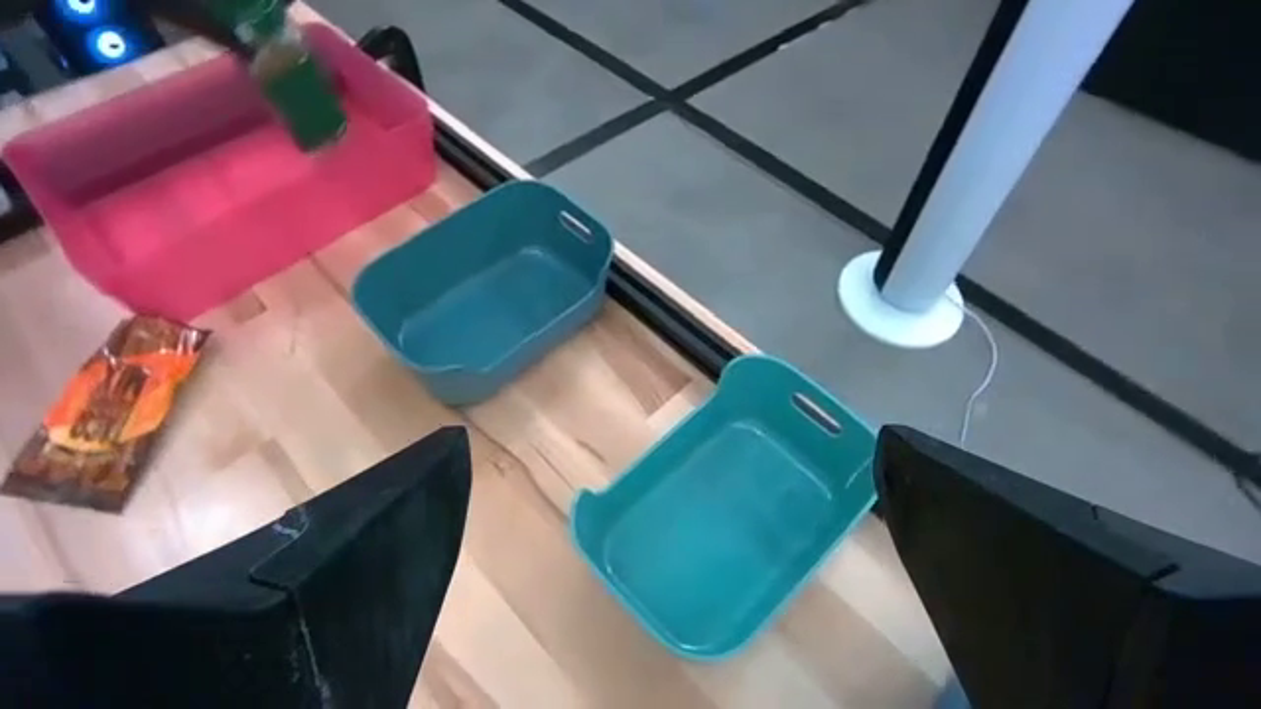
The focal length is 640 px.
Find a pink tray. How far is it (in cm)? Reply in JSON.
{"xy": [178, 190], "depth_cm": 52.2}
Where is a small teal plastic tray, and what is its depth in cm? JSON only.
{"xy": [706, 534], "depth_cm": 36.1}
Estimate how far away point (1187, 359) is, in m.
1.49
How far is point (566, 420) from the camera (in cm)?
40.7
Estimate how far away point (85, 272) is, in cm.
39.1
